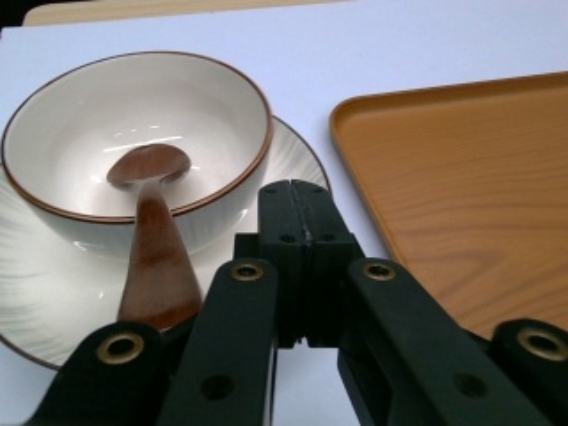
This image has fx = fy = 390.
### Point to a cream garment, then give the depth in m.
There isn't a cream garment in this view.

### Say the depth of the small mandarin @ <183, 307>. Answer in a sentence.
I can't spot any small mandarin.

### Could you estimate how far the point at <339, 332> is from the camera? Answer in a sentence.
I'd say 0.085 m.

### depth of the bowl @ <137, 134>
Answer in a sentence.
The depth is 0.213 m.

